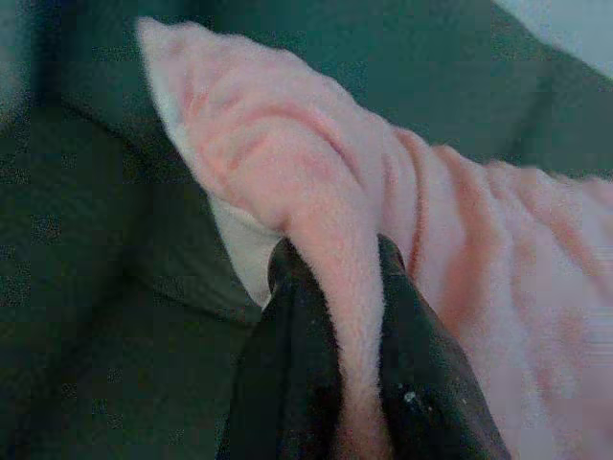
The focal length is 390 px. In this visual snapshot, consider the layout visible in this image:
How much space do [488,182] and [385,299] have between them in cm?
9.8

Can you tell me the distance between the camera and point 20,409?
0.304 m

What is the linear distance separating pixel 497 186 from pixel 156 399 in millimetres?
415

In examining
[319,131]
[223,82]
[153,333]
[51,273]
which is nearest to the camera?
[319,131]

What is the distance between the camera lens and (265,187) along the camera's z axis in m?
0.083

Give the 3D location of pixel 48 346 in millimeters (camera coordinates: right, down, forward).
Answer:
(-227, 99, 336)

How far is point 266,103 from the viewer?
0.106m

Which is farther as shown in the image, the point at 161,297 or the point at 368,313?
the point at 161,297

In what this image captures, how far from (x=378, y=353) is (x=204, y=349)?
48.3cm

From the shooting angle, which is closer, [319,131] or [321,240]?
[321,240]

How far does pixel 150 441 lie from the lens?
388mm

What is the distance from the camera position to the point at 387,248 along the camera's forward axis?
0.250ft

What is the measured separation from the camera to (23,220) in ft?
1.160

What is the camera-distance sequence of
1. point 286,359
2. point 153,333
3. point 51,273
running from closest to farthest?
point 286,359
point 51,273
point 153,333

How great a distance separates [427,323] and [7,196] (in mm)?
422

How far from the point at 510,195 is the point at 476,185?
0.018m

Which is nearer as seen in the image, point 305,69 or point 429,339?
point 429,339

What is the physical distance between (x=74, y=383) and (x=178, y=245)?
0.663ft

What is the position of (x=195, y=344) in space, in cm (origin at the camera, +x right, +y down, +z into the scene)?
(-14.7, 14.6, 50.2)

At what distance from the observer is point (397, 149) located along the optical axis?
0.414 feet

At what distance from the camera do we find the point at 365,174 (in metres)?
0.102

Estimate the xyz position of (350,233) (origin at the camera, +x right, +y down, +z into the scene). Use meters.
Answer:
(0.007, 0.000, 0.069)

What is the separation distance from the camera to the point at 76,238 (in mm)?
395
